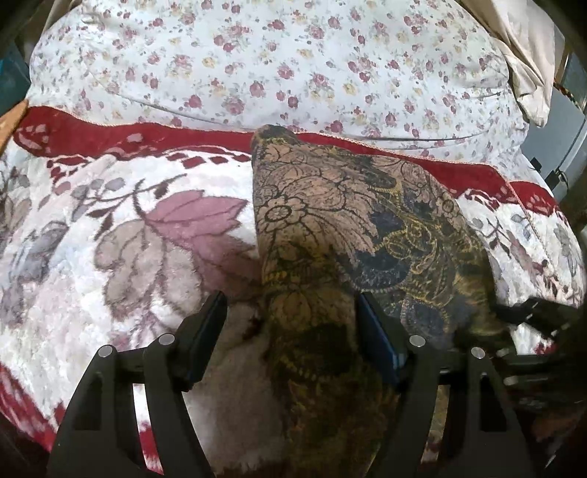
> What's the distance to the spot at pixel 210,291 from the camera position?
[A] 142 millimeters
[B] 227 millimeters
A
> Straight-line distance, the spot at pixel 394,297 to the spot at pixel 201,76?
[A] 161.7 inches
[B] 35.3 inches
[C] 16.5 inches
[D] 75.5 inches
C
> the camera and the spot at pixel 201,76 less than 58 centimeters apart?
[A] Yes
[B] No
A
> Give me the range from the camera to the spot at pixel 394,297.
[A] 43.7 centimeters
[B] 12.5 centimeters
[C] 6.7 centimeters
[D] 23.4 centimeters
B
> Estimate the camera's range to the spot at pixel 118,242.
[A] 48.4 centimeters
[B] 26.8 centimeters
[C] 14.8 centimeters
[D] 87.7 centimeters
C
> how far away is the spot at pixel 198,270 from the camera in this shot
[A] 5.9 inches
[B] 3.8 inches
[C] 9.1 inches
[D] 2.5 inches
A
